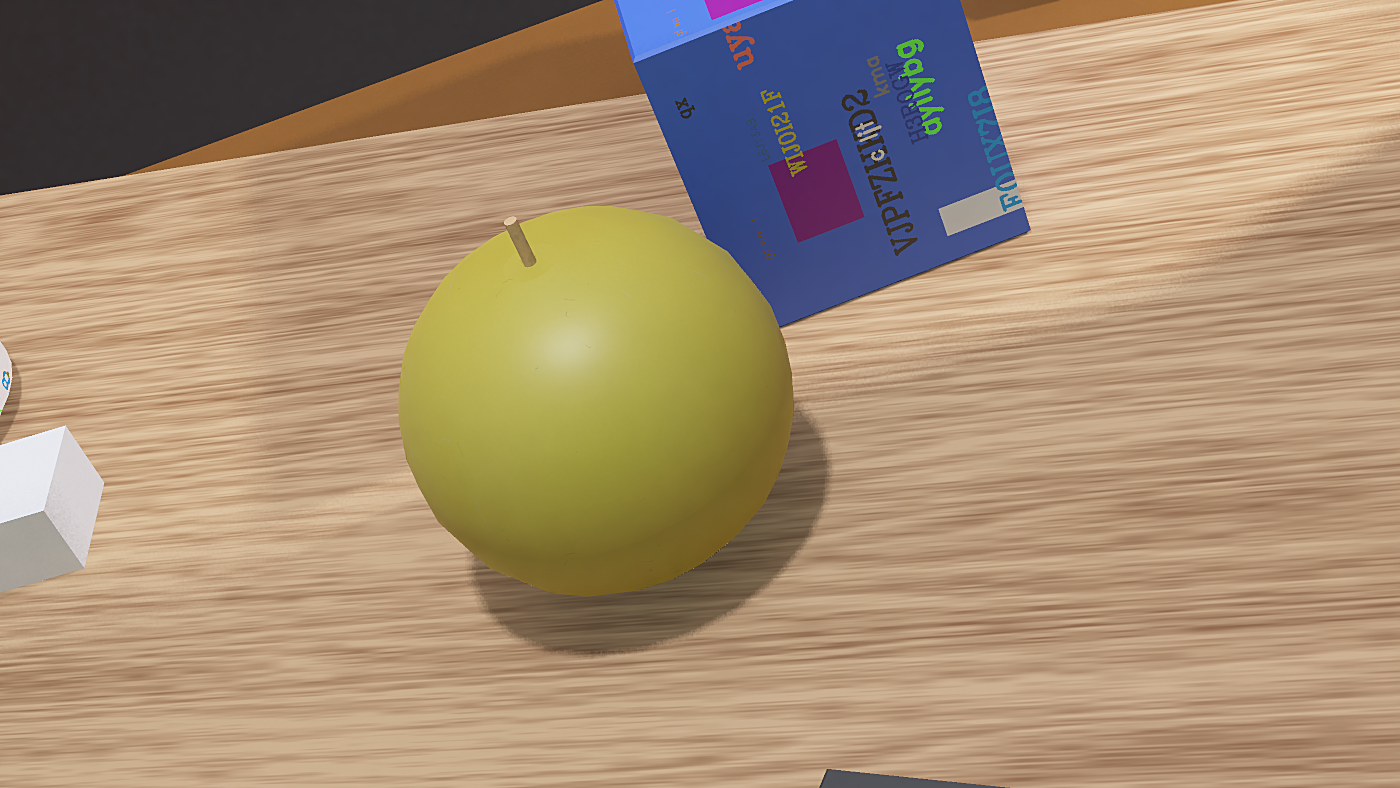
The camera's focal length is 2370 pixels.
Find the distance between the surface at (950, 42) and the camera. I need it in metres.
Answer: 0.484 m
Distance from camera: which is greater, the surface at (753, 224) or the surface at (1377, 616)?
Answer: The surface at (753, 224)
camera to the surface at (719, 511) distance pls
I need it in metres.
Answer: 0.442 m
